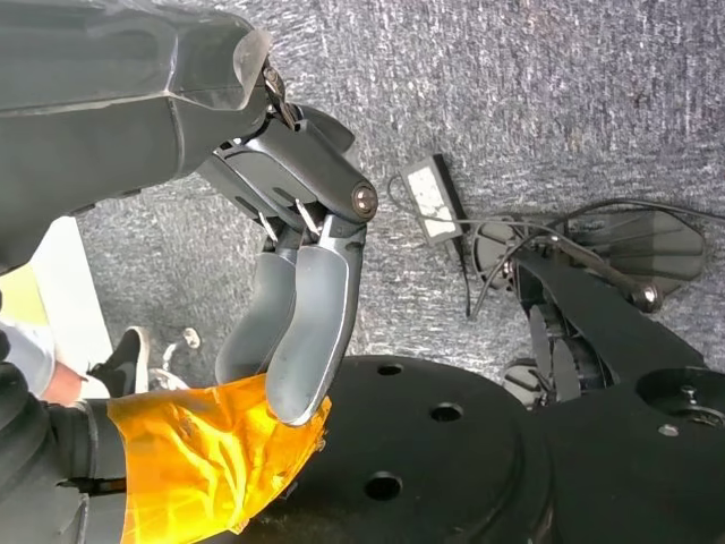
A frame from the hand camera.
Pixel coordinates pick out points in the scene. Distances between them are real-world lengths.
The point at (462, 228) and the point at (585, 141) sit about one hundred eighty-five millimetres from each other.
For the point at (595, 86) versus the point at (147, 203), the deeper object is the point at (147, 203).
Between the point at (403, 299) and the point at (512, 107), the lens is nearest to the point at (512, 107).
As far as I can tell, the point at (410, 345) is eight hundred seventeen millimetres from the camera.
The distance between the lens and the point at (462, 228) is six hundred eighty-nine millimetres.
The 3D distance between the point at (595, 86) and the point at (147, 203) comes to nine hundred thirty-two millimetres.
